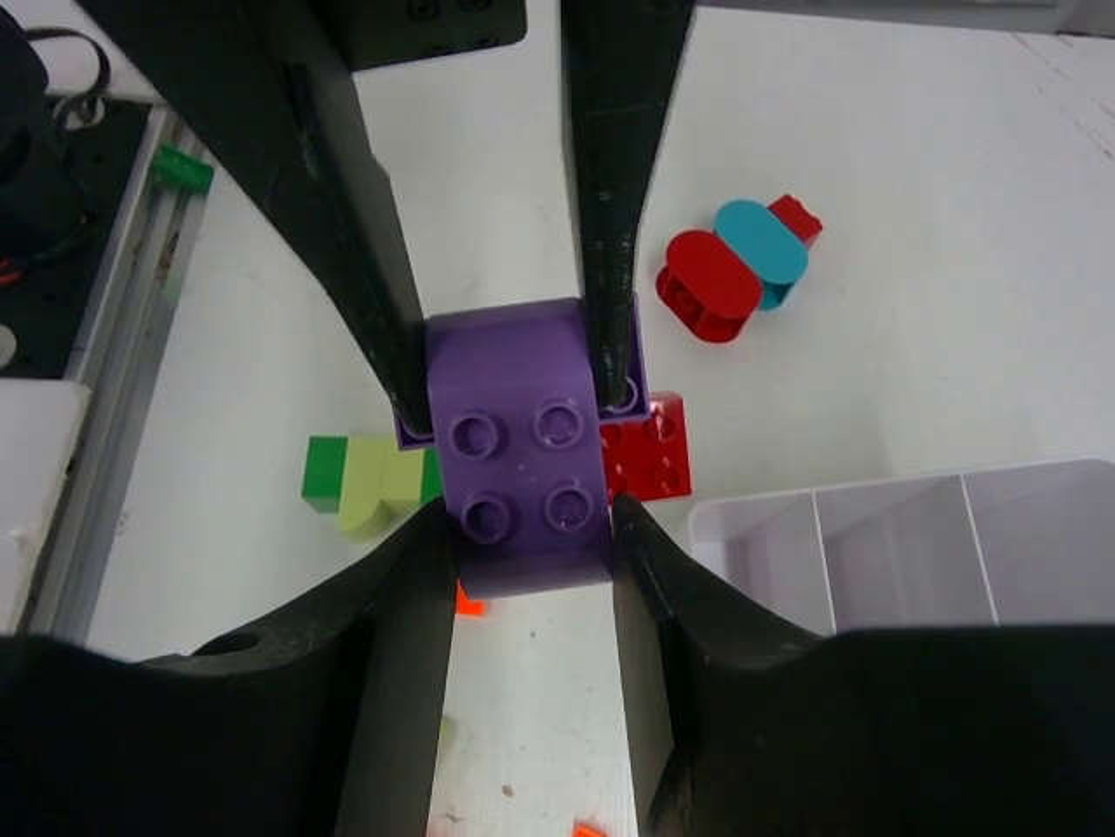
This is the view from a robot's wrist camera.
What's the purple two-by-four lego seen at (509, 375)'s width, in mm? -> 31 millimetres
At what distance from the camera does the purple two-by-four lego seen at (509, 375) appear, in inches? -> 5.3 inches
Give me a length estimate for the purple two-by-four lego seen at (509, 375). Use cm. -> 5.9 centimetres
